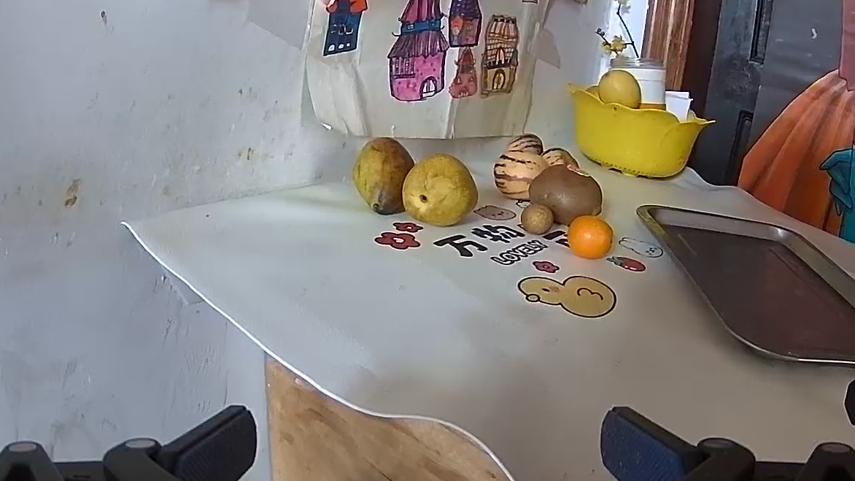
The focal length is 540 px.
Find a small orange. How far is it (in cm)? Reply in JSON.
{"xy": [591, 236], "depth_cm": 38.5}
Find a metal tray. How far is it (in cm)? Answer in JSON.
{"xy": [773, 289], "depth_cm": 38.9}
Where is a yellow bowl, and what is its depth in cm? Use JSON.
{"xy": [632, 141], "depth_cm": 65.3}
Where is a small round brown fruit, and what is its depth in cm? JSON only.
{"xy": [538, 217], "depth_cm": 42.0}
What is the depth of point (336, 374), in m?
0.232
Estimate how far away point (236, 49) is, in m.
0.364
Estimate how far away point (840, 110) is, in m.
0.748
